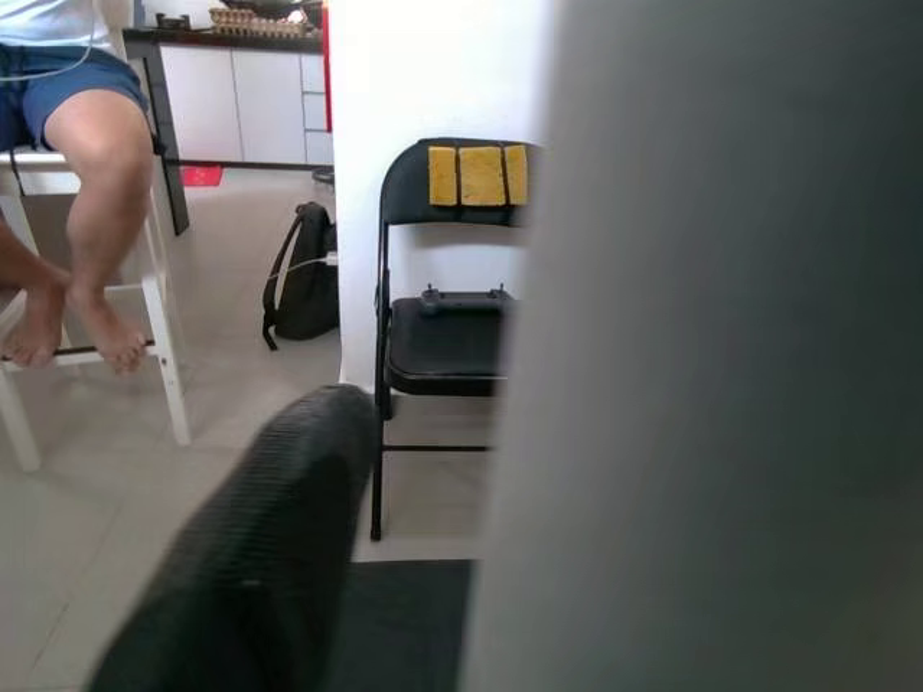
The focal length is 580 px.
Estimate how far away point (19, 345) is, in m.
1.175
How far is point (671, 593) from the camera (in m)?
0.060
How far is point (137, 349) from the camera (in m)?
1.199
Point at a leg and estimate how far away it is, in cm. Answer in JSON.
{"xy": [97, 129], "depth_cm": 98.0}
